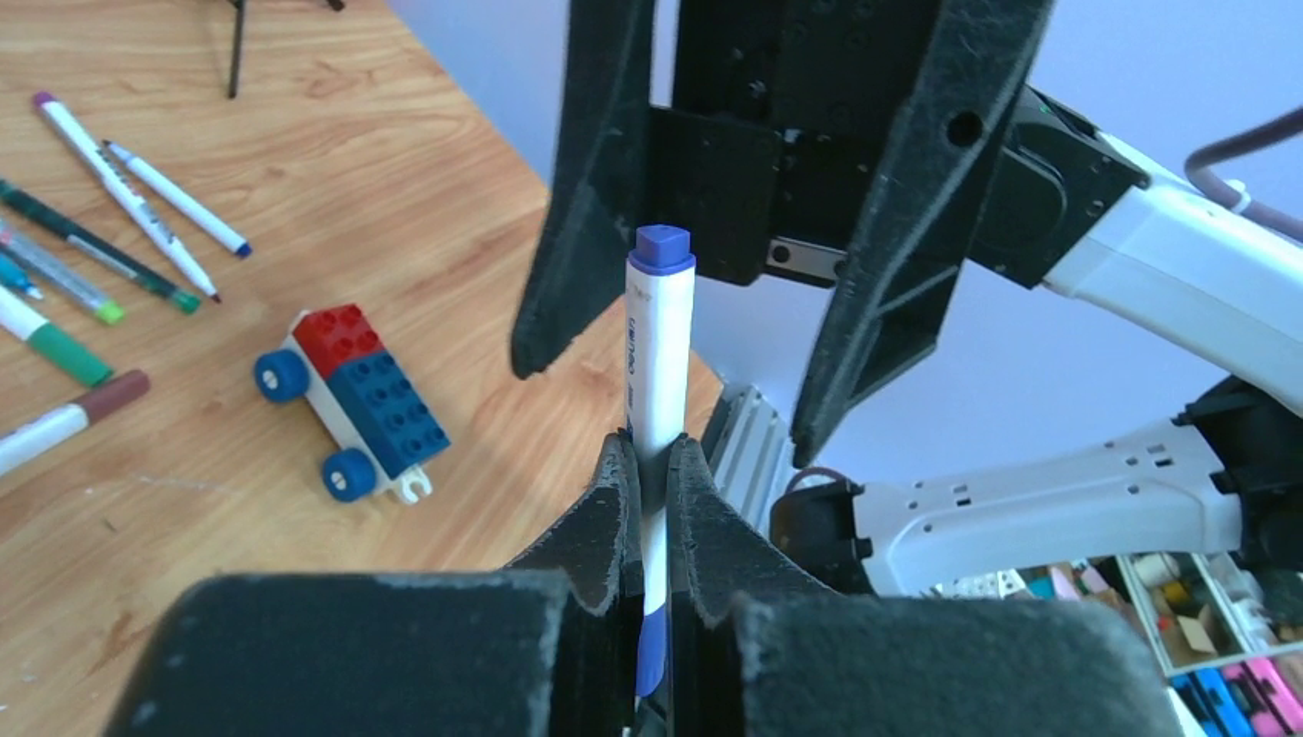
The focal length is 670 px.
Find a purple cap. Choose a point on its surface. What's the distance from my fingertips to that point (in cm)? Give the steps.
Where the fingertips would meet: pixel (657, 452), depth ~ 14.9 cm
Purple cap: pixel (663, 257), depth ~ 11.8 cm
Forward = object depth - fingertip depth = 11.8 - 14.9 = -3.1 cm
Right of the fingertips ~ 0.1 cm
Down from the fingertips ~ -3.8 cm
Straight-line distance = sqrt(forward**2 + right**2 + down**2) = sqrt((-3.1)**2 + 0.1**2 + (-3.8)**2) = 4.9 cm
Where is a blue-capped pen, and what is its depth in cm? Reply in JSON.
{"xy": [16, 280], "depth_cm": 28.8}
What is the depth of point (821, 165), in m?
0.191
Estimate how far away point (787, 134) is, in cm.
18.7
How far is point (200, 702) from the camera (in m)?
0.031
